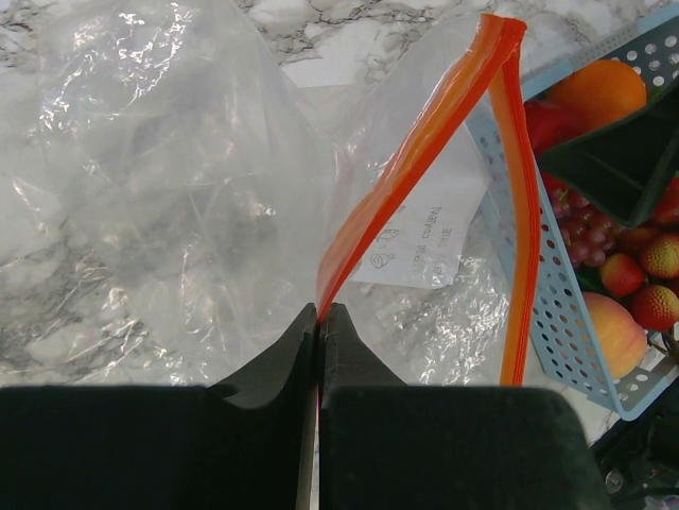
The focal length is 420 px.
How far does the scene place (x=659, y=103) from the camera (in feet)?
0.675

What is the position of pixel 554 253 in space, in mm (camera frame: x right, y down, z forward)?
(161, -6, 315)

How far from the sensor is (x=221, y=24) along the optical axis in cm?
27.8

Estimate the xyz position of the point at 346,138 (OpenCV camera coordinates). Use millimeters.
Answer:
(2, -94, 320)

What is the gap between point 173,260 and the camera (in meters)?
0.277

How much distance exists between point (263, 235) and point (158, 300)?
8.3 cm

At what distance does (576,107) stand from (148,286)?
347 millimetres

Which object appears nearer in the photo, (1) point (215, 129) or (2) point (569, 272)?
(1) point (215, 129)

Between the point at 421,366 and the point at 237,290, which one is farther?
the point at 421,366

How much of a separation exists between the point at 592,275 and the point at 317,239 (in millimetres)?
257

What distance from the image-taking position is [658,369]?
372mm

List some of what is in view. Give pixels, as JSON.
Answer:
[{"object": "clear plastic zip-top bag", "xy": [160, 159]}]

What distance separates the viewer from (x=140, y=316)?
272 mm

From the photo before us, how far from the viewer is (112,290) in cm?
26.4

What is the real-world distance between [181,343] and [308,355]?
0.705ft

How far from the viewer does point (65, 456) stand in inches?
1.19

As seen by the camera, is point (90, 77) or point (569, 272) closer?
point (90, 77)

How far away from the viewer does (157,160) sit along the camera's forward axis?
0.269 m
